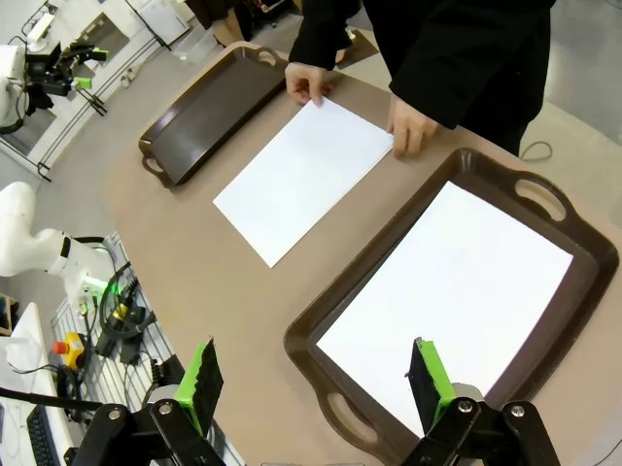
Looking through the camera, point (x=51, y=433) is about 68.4cm away.
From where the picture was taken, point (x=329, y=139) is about 60.9cm away.
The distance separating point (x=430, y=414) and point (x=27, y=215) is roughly 93.5cm.
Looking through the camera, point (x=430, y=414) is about 10.3cm away.
